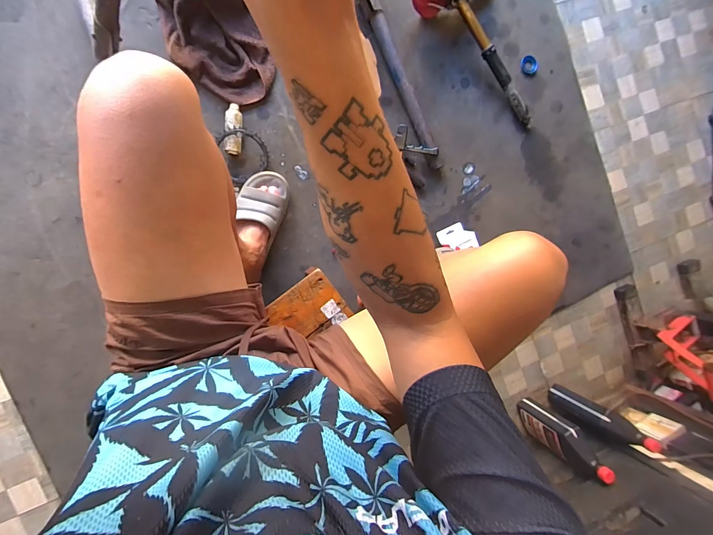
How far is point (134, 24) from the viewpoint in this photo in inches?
30.31

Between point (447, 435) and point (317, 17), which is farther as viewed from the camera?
point (447, 435)

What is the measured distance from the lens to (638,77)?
1.01m

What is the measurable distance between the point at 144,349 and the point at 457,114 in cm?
93.4

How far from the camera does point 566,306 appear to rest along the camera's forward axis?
1.02m

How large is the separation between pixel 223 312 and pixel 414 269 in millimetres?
323

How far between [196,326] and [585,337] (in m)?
1.09

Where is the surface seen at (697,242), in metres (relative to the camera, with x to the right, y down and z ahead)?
(1.072, -0.078, 1.019)

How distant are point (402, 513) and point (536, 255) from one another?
285 mm

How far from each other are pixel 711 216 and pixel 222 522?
1502 mm

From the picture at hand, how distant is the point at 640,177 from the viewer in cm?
102.9

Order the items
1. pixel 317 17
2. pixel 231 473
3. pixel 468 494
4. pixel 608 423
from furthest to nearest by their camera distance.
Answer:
pixel 608 423 > pixel 231 473 > pixel 468 494 > pixel 317 17

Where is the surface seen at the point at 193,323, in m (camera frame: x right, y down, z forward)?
(-0.213, 0.073, 0.425)

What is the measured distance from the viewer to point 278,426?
36.0cm

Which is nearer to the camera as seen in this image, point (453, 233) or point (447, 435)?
point (447, 435)

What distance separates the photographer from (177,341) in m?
0.42

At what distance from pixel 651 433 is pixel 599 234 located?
1.929 ft

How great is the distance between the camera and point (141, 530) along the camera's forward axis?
186mm

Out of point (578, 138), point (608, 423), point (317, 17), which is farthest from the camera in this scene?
point (578, 138)

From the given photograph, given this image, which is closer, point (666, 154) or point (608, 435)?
point (608, 435)

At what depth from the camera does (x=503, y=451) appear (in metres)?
0.23

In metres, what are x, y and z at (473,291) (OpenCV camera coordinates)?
(0.141, 0.029, 0.389)

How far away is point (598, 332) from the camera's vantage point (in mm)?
1005
